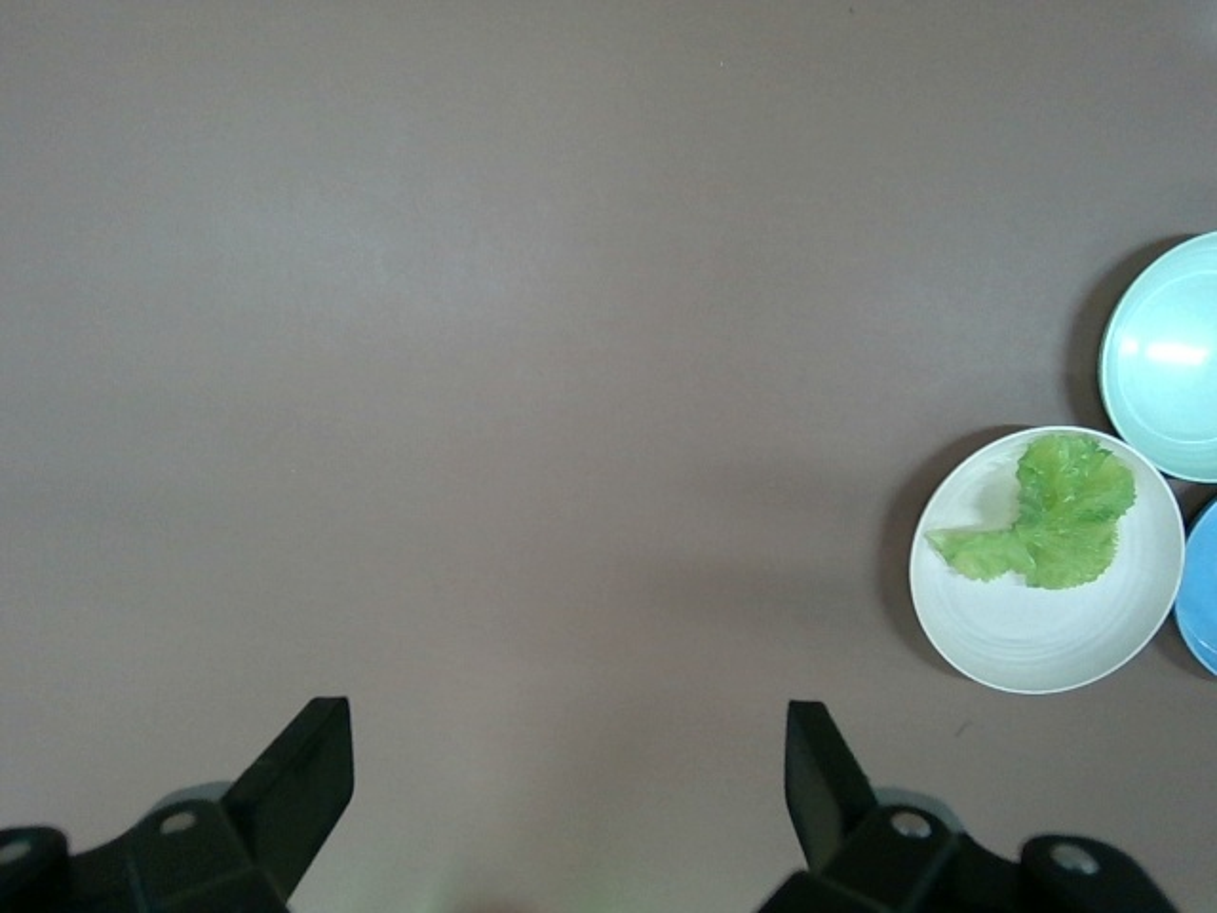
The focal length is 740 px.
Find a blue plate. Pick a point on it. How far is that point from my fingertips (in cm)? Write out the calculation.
Where the fingertips would meet: pixel (568, 743), depth ≈ 16.4 cm
Blue plate: pixel (1160, 343), depth ≈ 59.0 cm
Forward = object depth − fingertip depth = 59.0 − 16.4 = 42.6 cm
Right of the fingertips ≈ 45.2 cm
Down from the fingertips ≈ -16.0 cm
Total distance = √(forward² + right² + down²) = √(42.6² + 45.2² + (-16.0)²) = 64.1 cm
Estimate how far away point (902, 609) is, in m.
0.627
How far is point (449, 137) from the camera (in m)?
0.571
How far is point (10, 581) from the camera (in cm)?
61.9
